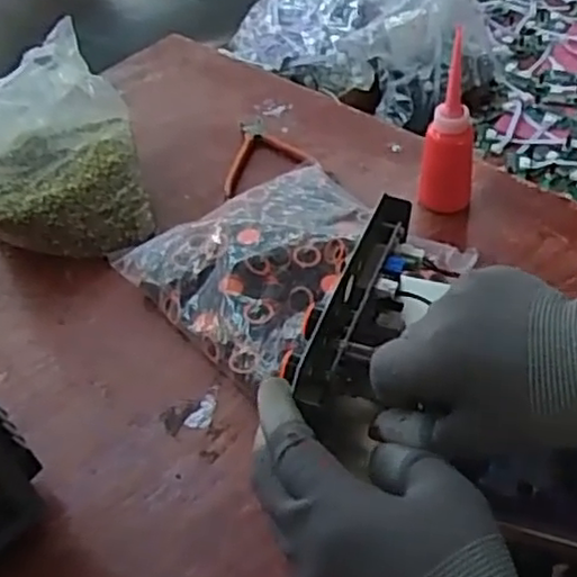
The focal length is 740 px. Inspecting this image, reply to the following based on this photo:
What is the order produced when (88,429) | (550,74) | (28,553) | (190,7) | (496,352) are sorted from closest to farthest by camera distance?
(496,352), (28,553), (88,429), (550,74), (190,7)

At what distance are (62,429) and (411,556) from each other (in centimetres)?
36.2

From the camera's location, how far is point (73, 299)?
636 mm

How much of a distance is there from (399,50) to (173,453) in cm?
59.7

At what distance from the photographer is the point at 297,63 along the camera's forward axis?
3.127 ft

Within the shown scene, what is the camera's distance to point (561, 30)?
3.495ft

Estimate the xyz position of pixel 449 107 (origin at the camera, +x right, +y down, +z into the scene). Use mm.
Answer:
(137, -154, 622)

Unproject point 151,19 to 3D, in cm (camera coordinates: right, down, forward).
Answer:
(-20.5, -40.4, 113.8)

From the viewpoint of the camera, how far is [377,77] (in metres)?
0.95

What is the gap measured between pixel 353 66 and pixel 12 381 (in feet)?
1.93

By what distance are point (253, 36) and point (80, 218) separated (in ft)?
1.47

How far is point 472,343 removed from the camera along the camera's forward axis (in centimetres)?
28.7

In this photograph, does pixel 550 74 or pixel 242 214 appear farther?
pixel 550 74

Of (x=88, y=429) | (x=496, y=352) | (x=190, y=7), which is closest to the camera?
(x=496, y=352)

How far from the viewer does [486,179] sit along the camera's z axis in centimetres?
70.6

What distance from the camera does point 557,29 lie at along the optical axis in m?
1.07

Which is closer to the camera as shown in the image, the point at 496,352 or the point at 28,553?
the point at 496,352

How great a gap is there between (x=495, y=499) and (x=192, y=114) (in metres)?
0.61

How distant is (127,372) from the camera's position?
586 mm

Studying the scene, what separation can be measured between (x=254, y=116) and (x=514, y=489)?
0.59 meters

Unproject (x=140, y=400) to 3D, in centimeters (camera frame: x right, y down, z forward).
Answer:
(-11.2, 8.5, 56.8)

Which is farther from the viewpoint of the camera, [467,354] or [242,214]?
[242,214]

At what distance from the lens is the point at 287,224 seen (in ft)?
2.00
